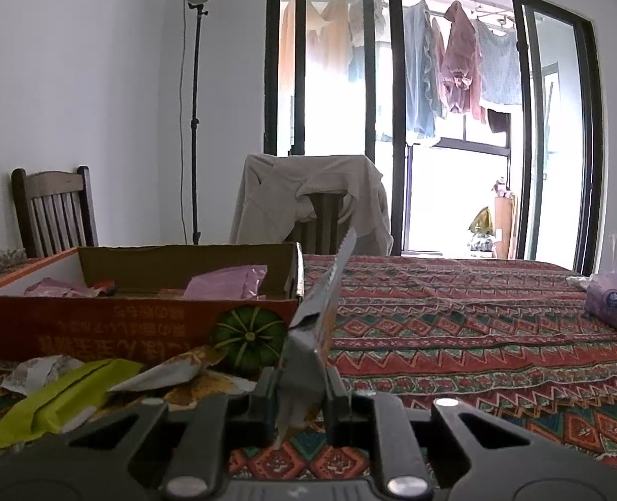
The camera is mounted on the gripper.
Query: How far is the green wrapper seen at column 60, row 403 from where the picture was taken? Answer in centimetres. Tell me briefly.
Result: Looks like 16 centimeters.
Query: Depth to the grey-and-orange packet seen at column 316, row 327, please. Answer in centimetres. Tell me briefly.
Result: The camera is 12 centimeters from the grey-and-orange packet seen at column 316, row 327.
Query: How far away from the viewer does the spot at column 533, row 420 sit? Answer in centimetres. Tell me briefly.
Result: Maybe 22 centimeters.
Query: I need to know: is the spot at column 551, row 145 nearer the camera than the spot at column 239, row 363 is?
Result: No
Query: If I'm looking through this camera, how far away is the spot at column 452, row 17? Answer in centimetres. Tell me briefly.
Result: 244 centimeters or so.
